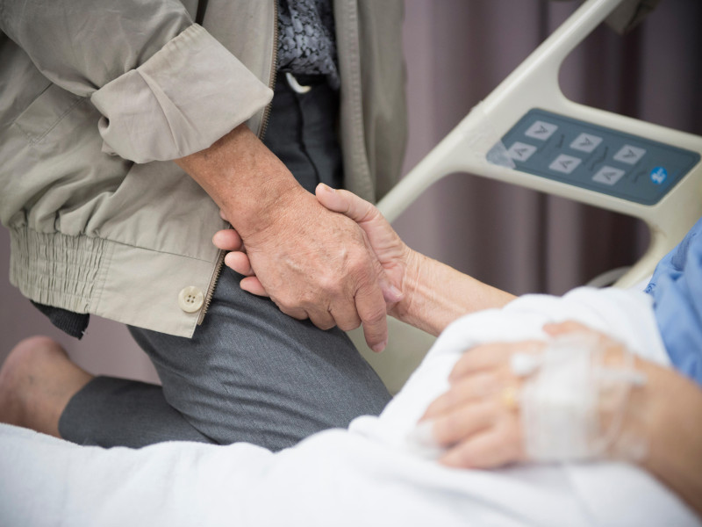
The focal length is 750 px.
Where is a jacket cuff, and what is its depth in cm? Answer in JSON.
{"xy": [178, 99], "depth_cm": 79.9}
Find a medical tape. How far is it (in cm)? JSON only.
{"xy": [575, 400], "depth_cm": 56.6}
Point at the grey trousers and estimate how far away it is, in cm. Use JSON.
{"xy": [243, 343], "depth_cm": 88.0}
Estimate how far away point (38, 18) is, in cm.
77.4
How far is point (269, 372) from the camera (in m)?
0.87
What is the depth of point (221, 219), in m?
0.89
